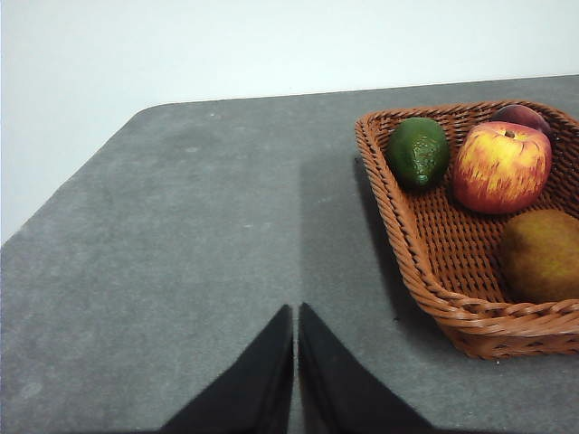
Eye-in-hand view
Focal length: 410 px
Compute the depth of the red-yellow apple seen at (x=502, y=166) in camera coordinates. Report lengths in cm. A rough figure will do.
Answer: 30 centimetres
please estimate depth for the wicker basket seen at (x=416, y=262)
Report lengths in cm. A rough figure will do.
Answer: 23 centimetres
Guess how far the yellowish fruit seen at (x=543, y=256) is from the lens. Report lengths in cm. A rough figure will do.
Answer: 24 centimetres
What distance is there between the wicker basket seen at (x=416, y=262) and the dark plum seen at (x=524, y=114)? Report lengths in cm. A rough figure will do.
Answer: 22 centimetres
How far is the dark plum seen at (x=524, y=114) from me, looking through this camera? Report lengths in cm. A rough figure will do.
Answer: 36 centimetres
Please determine how far apart the yellowish fruit seen at (x=543, y=256) and the red-yellow apple seen at (x=502, y=166) are. Report lengths in cm. A rough figure will do.
Answer: 9 centimetres
